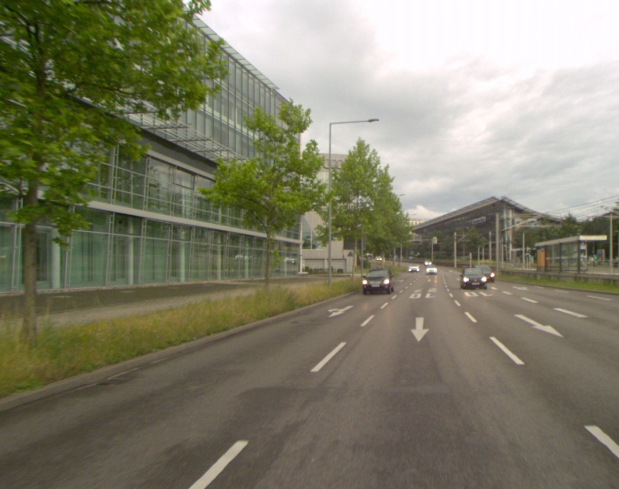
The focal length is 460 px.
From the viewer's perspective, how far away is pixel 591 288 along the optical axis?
974 inches

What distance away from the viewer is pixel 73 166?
9.52 m

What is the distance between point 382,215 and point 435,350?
27483 mm

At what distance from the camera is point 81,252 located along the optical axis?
26.6 meters

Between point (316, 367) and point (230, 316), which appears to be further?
point (230, 316)

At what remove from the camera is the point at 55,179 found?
802cm

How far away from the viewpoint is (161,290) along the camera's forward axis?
26.3m

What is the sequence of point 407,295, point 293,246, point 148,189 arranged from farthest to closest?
point 293,246 → point 148,189 → point 407,295

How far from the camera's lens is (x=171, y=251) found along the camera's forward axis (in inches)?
1317

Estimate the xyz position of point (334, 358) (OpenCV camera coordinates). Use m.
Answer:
(0.57, 2.21, 8.94)

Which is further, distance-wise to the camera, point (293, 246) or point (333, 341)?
point (293, 246)

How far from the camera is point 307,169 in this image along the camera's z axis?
19692 mm

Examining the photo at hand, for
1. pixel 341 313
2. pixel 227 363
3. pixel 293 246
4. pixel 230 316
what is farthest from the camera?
pixel 293 246

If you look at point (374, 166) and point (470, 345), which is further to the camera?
point (374, 166)

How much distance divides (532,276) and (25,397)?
42527 millimetres

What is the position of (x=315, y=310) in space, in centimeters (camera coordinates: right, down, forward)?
(46, 283, 1989)

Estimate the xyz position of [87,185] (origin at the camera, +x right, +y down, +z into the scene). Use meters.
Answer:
(-3.36, -0.92, 8.30)

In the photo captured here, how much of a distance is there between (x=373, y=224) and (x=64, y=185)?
30210mm

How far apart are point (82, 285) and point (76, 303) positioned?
6874mm

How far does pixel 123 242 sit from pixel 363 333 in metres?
20.9

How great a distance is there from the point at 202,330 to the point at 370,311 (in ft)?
27.3

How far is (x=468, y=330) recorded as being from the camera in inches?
457

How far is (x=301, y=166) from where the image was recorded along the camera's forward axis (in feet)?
65.3
